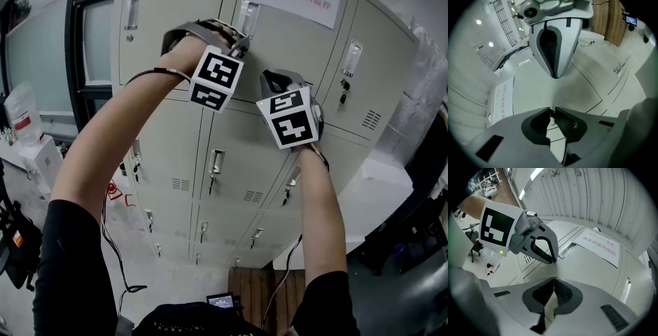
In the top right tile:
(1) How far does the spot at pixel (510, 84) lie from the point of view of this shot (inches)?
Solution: ~7.7in.
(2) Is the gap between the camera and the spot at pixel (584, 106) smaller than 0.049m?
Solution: No.
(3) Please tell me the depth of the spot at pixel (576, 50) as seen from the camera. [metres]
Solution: ~0.283m.
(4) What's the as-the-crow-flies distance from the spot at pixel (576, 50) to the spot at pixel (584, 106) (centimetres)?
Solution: ~34.0cm.
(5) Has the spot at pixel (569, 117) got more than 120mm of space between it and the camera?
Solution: No.
